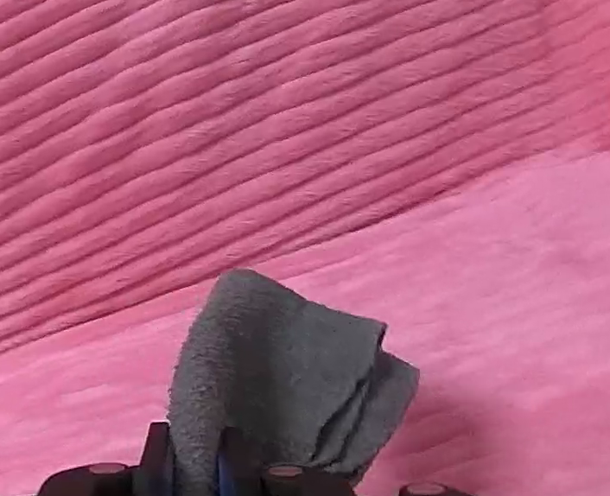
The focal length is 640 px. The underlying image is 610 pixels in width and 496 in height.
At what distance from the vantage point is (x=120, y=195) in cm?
45.6

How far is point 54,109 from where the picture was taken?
429mm

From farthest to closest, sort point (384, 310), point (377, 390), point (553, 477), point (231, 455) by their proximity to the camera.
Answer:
point (384, 310) > point (553, 477) > point (377, 390) > point (231, 455)

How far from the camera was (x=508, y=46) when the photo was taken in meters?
0.489

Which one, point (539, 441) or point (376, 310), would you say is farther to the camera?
point (376, 310)

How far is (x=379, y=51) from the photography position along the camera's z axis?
476 millimetres

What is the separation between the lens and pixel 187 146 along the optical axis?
18.10 inches

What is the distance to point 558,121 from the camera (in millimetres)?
505

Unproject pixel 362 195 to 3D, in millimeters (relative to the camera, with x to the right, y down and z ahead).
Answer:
(45, -41, 501)

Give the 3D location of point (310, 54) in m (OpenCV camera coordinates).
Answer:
(0.007, -0.144, 0.468)

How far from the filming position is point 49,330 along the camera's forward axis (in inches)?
18.71

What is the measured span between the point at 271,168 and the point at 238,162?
26mm

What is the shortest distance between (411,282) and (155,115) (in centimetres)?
21.4

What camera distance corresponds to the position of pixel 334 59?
471 mm

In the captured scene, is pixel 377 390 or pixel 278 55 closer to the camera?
pixel 377 390

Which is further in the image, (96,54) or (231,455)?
(96,54)

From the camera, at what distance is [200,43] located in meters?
0.444

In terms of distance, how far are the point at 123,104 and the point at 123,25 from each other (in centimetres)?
5.9

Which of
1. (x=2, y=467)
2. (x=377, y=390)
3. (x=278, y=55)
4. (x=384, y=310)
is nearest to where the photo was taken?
(x=377, y=390)

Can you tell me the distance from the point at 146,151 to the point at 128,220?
53mm

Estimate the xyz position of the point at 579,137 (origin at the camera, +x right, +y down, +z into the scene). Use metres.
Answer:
(0.232, -0.094, 0.500)

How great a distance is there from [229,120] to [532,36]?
0.853 ft

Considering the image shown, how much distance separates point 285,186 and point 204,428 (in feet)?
1.210
